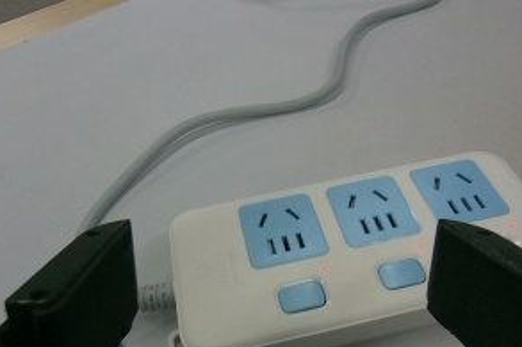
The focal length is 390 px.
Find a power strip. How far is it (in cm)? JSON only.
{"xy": [301, 262], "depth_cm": 16.2}
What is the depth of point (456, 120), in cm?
24.9
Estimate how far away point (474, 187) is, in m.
0.178
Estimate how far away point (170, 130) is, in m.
0.249
